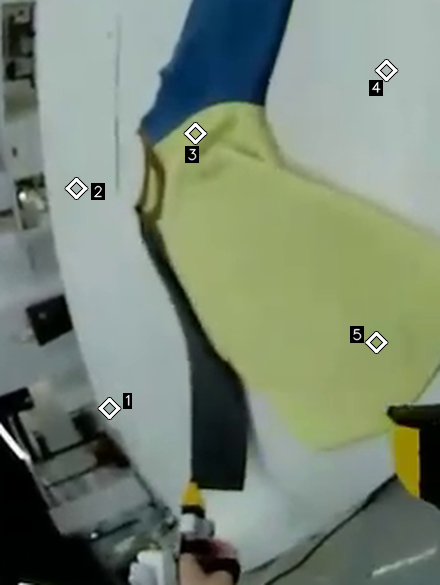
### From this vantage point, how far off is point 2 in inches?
31.9 inches

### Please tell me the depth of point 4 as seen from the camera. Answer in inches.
7.4 inches

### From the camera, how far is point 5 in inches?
11.3 inches

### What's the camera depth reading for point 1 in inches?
65.9 inches

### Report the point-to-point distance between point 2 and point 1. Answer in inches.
47.1 inches

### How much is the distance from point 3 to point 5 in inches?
10.5 inches

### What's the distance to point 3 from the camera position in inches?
14.1 inches

